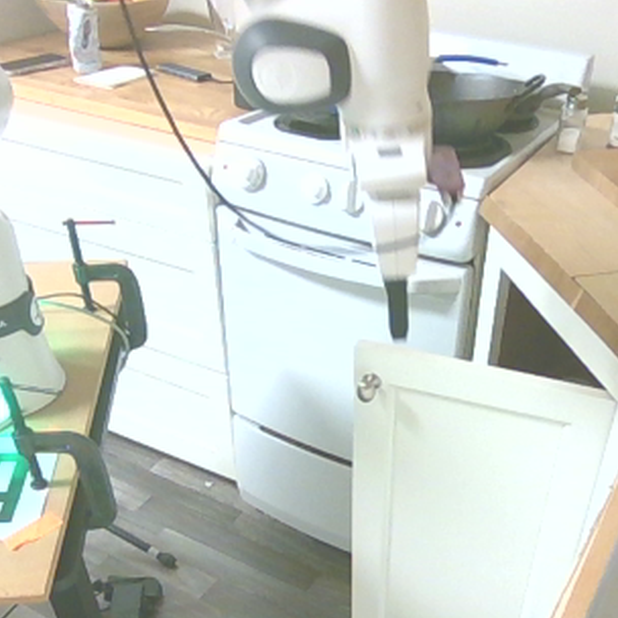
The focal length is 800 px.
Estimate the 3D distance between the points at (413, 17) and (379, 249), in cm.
19.7
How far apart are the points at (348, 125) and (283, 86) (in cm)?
7.3
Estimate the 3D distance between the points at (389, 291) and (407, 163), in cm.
14.0
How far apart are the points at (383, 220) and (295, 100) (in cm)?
12.9
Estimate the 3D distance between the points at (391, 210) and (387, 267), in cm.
5.4
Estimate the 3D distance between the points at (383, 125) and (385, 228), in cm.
9.3
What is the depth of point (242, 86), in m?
0.719
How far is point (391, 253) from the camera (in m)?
0.745
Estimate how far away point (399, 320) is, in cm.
84.9
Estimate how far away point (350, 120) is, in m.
0.740
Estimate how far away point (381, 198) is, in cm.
73.2
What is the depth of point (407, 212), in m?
0.729
